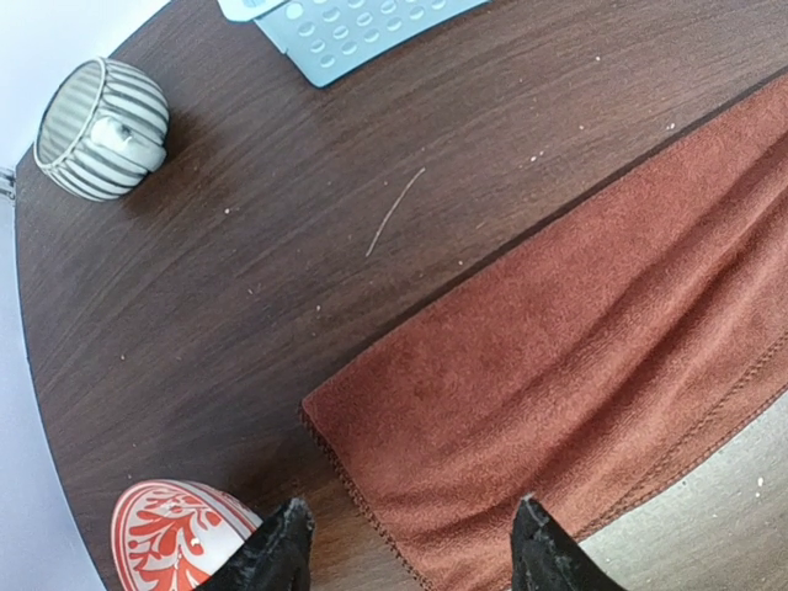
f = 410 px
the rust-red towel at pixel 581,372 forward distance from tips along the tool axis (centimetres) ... 9
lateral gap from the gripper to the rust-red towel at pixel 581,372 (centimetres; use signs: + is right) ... 8
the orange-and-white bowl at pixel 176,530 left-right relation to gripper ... left
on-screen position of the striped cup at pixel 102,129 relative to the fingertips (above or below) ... above
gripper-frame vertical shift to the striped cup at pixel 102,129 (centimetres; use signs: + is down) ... -11
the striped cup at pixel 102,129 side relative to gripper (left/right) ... left
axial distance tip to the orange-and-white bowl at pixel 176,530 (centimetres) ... 6
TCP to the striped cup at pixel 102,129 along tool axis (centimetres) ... 15
